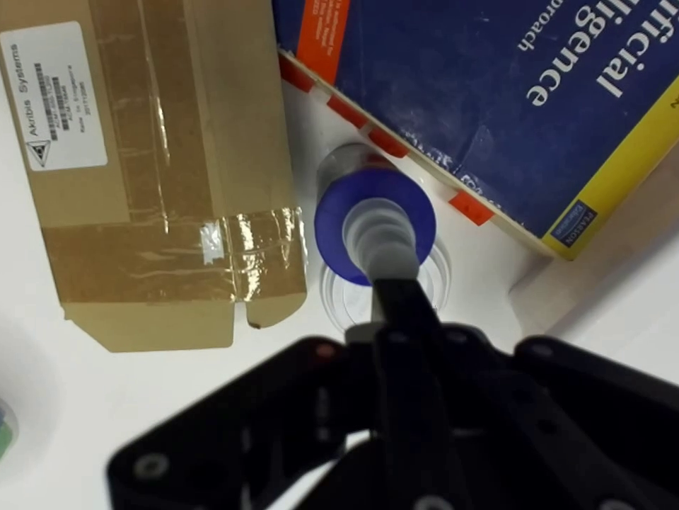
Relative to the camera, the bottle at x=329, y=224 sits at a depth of 22 centimeters.
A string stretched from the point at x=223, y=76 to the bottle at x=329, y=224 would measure 11 centimeters.
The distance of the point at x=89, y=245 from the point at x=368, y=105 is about 18 centimeters.
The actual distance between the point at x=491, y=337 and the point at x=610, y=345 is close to 13 centimeters.
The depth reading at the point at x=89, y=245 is 30 centimeters.
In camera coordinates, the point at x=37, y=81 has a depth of 27 centimeters.
